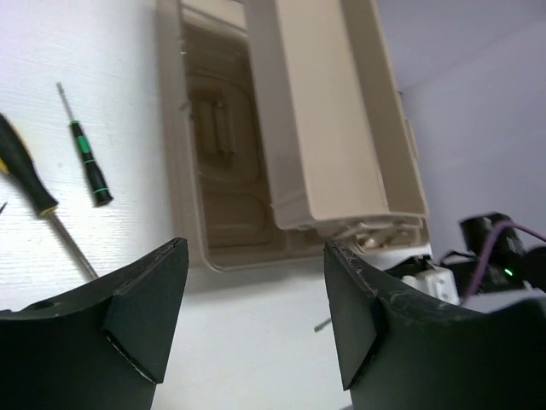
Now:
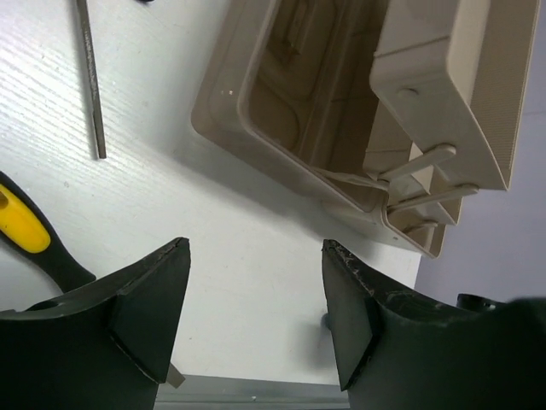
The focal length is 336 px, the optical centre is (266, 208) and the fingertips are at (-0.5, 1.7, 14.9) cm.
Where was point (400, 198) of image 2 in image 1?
[367, 230]
